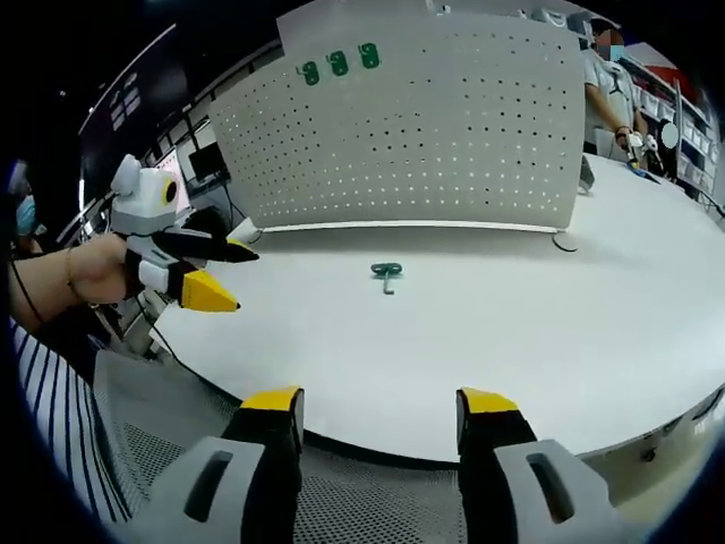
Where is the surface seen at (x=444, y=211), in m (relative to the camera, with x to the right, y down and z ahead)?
(0.119, -0.117, 0.399)

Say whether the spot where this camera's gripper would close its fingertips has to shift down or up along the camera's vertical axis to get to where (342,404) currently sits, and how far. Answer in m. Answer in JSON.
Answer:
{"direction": "down", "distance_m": 0.075}

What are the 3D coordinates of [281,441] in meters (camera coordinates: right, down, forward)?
(-0.031, 0.053, 0.060)

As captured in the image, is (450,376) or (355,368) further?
(355,368)

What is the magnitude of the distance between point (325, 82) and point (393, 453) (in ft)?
1.623

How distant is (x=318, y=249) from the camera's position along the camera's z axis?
1.459 feet

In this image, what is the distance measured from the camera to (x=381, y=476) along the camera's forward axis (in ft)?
0.544

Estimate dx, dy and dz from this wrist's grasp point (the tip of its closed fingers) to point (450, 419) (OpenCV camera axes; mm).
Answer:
(57, 77, 61)

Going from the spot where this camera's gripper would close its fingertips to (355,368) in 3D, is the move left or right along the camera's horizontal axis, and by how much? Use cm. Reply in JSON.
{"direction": "left", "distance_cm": 3.5}

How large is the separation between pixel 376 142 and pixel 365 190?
9.7cm

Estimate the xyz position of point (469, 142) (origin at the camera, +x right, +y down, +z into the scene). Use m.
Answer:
(0.139, -0.204, 0.299)

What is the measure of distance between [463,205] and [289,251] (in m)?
0.346

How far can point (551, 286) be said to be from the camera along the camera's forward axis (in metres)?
0.268

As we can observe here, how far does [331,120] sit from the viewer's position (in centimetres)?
33.2

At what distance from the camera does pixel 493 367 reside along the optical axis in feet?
0.708

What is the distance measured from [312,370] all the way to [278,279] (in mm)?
205

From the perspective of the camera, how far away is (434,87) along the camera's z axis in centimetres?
25.5

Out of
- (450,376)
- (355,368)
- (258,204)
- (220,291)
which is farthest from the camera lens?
(258,204)

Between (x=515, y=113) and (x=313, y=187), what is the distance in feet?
1.268

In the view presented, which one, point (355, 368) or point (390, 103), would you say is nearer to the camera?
point (355, 368)

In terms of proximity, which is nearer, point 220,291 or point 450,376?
point 220,291

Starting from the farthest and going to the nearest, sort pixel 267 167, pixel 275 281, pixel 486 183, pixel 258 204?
pixel 258 204 → pixel 267 167 → pixel 275 281 → pixel 486 183

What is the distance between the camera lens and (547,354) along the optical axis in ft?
0.673

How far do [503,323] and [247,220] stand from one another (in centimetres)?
74.9

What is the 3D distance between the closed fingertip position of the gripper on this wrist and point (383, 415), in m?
0.111

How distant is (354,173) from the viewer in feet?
1.302

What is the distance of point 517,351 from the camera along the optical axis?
0.220 m
